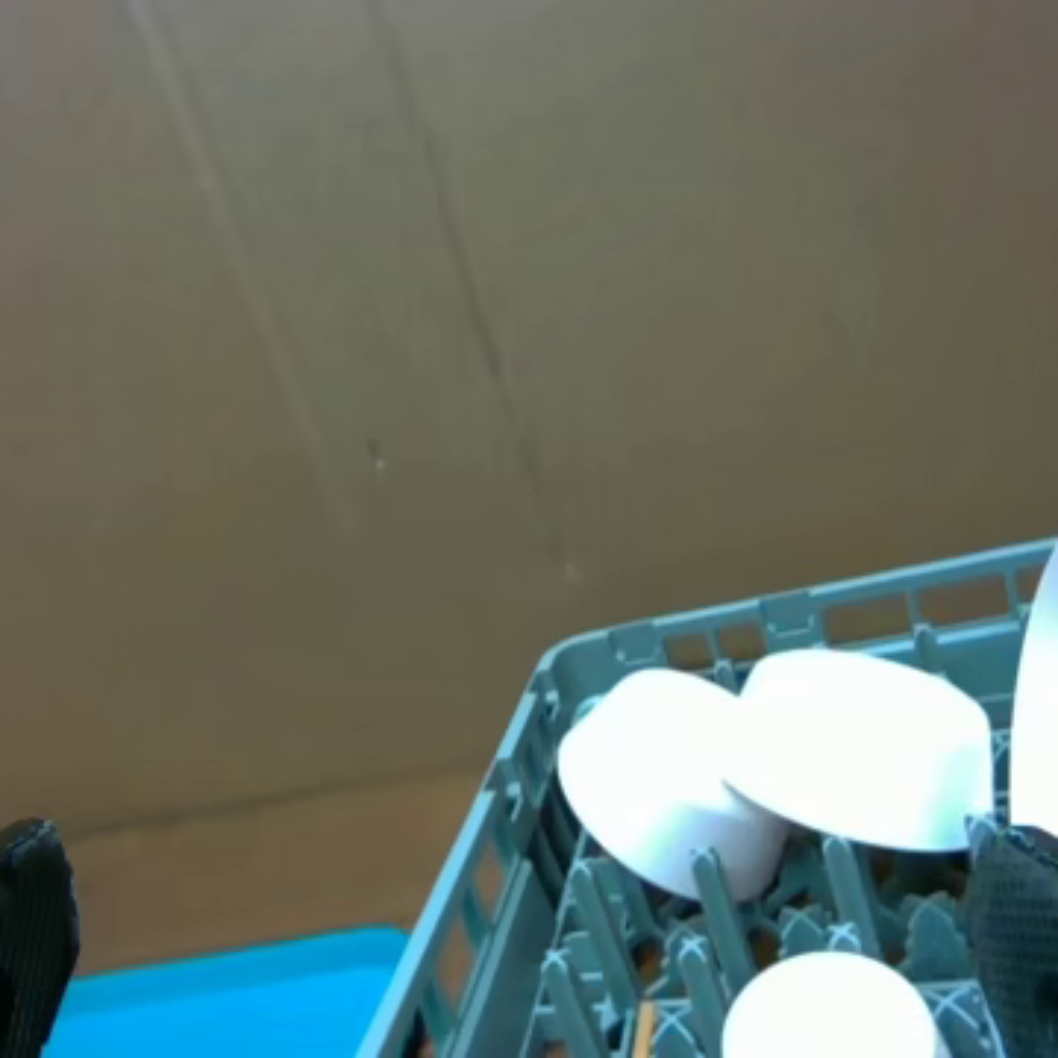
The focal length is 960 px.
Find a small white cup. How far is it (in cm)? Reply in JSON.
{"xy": [830, 1003], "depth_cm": 25.8}
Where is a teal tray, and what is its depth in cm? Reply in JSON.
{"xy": [483, 994], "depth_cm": 38.9}
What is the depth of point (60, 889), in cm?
9.3
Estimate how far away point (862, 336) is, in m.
0.559
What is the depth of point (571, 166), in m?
0.557
